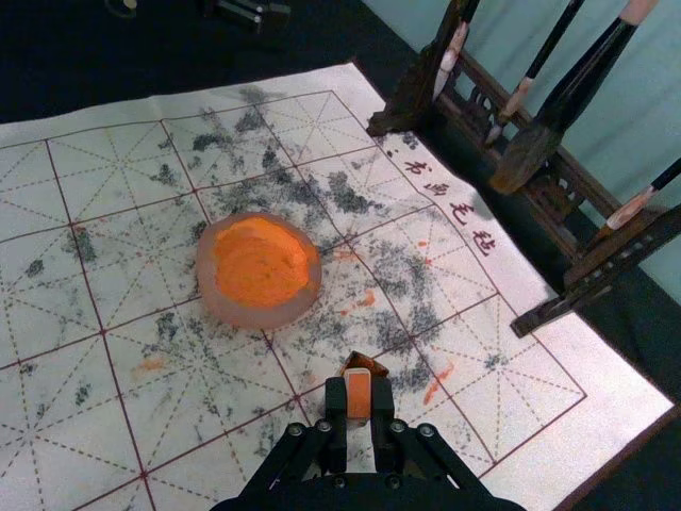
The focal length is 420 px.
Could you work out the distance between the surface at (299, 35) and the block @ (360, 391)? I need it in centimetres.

It's about 51.6 centimeters.

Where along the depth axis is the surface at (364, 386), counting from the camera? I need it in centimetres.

Around 15.2 centimeters.

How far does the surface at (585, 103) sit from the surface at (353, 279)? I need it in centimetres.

Close to 20.4 centimeters.

